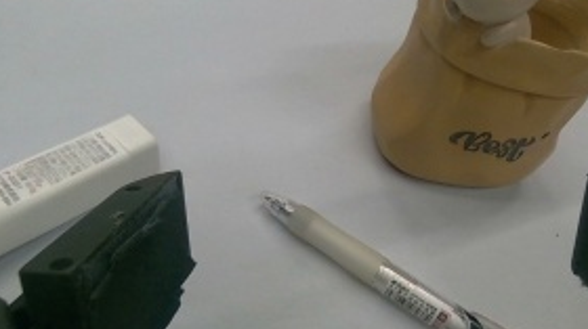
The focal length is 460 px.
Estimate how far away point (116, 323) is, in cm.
6.9
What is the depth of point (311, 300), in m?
0.16
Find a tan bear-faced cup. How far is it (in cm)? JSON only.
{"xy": [517, 40], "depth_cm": 15.0}
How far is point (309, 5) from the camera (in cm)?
28.4
